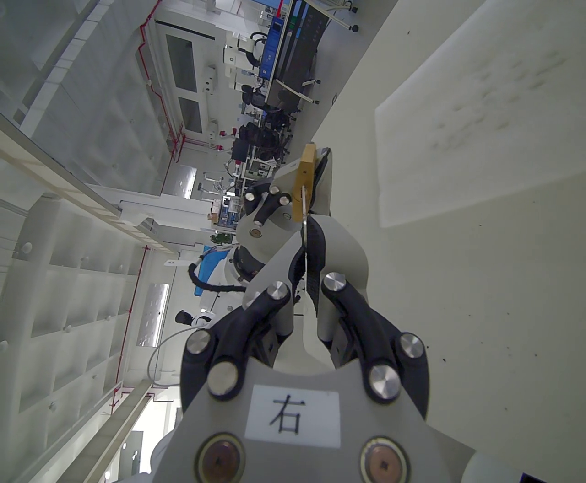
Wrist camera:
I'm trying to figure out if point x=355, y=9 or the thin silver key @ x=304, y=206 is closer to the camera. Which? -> The thin silver key @ x=304, y=206
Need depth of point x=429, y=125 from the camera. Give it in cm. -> 24.7 cm
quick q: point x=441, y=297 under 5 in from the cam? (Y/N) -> N
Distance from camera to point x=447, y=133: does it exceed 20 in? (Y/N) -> N
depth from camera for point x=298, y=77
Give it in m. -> 3.011 m
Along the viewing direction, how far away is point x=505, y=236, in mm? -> 166 mm
